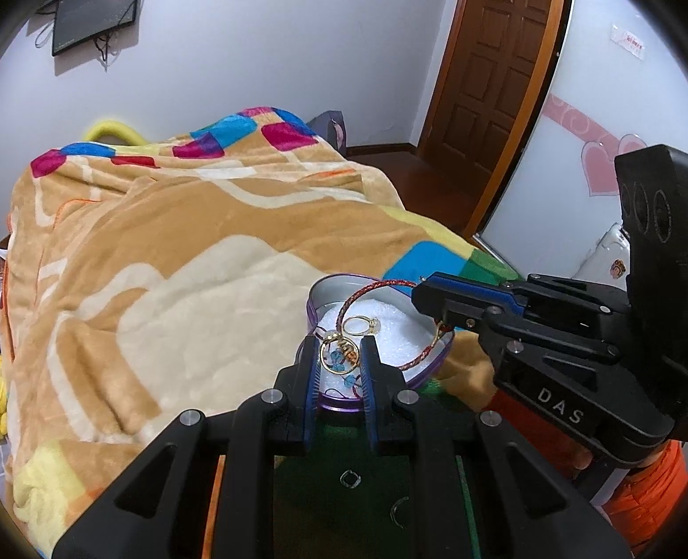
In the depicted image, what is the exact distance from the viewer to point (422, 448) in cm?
5.7

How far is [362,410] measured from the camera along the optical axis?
0.420 feet

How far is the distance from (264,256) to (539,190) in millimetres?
1095

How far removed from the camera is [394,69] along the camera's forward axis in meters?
1.360

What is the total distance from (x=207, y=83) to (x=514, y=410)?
55.97 inches

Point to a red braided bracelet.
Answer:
[380, 284]

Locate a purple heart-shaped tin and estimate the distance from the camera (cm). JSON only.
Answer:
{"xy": [316, 297], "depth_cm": 18.4}

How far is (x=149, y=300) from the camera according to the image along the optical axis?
178mm

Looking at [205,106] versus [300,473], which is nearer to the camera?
[300,473]

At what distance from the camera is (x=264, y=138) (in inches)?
21.31

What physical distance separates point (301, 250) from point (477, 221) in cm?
110.8

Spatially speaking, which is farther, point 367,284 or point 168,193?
point 168,193

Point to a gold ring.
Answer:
(360, 326)

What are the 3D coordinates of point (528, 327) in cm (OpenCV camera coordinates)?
(7.6, 2.0, 9.2)

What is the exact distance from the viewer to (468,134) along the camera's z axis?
152.4cm

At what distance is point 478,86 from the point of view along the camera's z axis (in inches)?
50.44

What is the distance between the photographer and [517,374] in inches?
3.08

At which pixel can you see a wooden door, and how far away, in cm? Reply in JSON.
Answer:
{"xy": [491, 80], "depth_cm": 118.2}

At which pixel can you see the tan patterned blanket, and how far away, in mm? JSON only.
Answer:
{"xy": [186, 257], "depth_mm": 205}

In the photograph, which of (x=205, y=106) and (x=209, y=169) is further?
(x=205, y=106)

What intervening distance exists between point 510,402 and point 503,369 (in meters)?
0.111

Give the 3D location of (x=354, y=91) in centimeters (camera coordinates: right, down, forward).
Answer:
(6.4, -113.7, 135.7)
